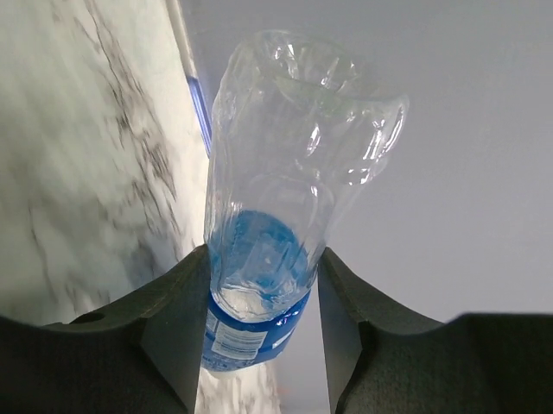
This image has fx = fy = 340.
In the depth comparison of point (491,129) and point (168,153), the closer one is point (168,153).
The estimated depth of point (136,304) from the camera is 8.4 cm.
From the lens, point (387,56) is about 24.9 cm away.
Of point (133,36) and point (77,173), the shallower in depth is point (77,173).
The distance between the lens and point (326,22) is 23.9 cm.
